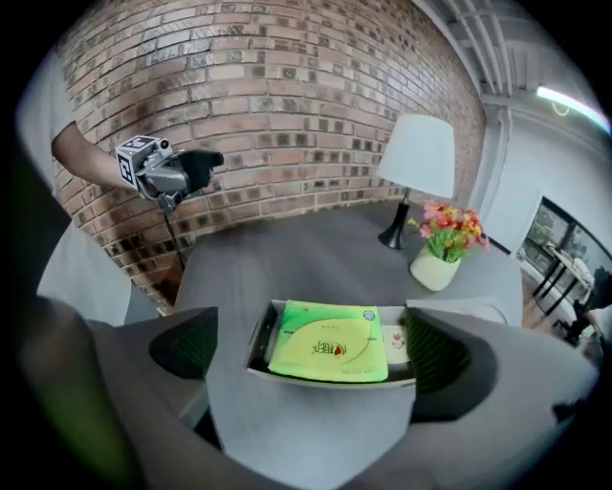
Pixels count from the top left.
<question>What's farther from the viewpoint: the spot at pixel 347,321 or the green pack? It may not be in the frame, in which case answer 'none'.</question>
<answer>the spot at pixel 347,321</answer>
